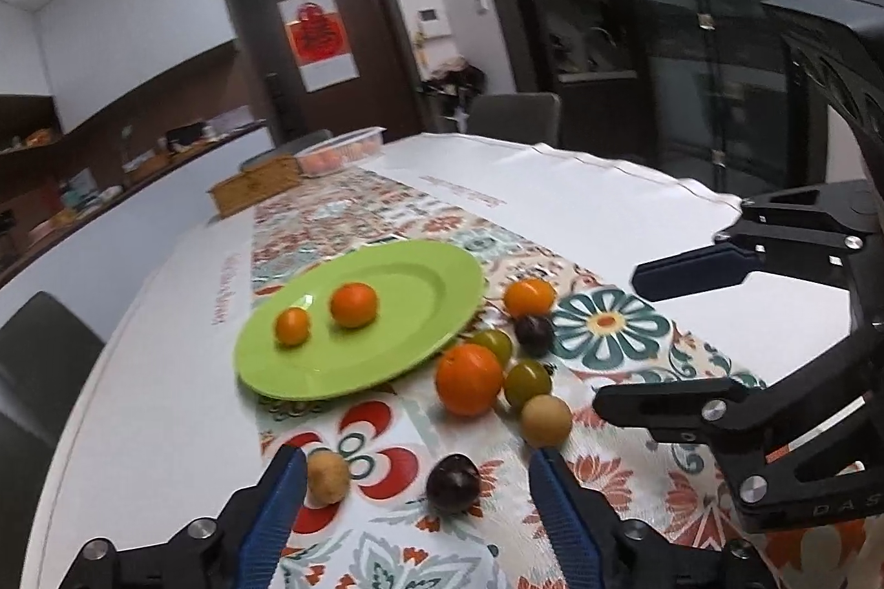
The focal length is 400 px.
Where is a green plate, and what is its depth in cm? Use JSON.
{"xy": [430, 287], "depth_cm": 34.1}
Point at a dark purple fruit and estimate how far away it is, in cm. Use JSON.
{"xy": [452, 488], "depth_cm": 16.7}
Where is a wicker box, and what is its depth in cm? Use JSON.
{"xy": [276, 176], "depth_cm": 96.0}
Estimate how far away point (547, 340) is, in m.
0.240
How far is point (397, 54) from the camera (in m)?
1.982
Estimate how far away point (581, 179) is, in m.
0.496
